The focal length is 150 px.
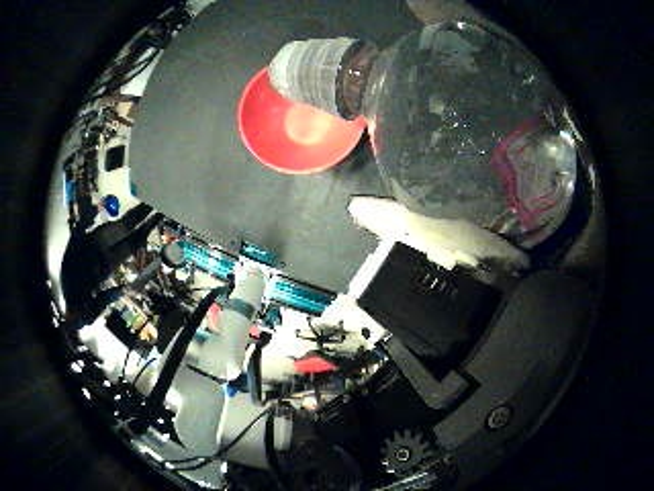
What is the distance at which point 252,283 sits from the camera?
18.64 inches

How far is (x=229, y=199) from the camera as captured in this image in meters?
0.30

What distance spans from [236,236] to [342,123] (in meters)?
0.32

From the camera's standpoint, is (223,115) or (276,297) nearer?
(223,115)

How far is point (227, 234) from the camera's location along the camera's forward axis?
336mm

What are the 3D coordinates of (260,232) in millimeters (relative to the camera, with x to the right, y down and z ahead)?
(-139, -22, 331)

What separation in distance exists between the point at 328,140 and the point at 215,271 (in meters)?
0.61

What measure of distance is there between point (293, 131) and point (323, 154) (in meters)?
0.09

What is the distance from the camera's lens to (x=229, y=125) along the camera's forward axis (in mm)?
230

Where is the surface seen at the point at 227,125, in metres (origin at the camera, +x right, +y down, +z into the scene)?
(-0.191, -0.234, 0.230)

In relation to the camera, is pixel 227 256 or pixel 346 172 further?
pixel 227 256

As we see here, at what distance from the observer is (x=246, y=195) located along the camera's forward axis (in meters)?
0.29

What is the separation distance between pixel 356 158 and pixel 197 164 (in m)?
0.34

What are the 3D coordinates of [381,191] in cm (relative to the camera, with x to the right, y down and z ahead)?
(11.1, -9.7, 27.7)

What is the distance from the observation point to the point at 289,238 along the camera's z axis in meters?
0.34

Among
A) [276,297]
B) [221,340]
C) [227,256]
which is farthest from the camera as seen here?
[276,297]

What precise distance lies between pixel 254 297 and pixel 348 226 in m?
0.36

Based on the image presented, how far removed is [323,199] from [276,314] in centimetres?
81.9

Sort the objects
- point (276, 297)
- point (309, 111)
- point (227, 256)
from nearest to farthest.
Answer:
point (309, 111)
point (227, 256)
point (276, 297)

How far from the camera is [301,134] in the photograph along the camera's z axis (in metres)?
0.24

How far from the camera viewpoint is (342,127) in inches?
8.50

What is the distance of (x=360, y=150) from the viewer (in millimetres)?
254

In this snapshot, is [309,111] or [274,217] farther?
[274,217]
